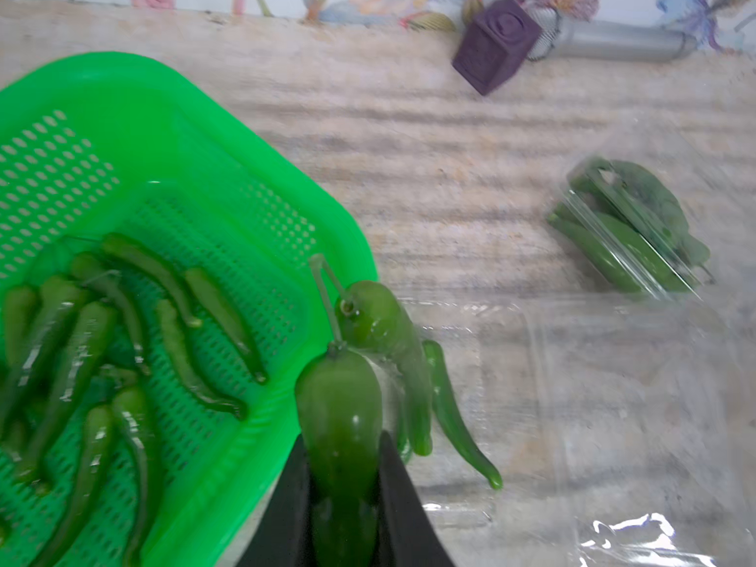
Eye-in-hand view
Operator: Sliding the camera sideways to centre the dark purple cube at (502, 34), which way should it move, left or right?
Robot: right
Operator: Suppose two copies of the dark purple cube at (502, 34) slid sideways at the same speed in opposite directions. Which way, left or right, is the one that exits the photo first going?
Robot: right
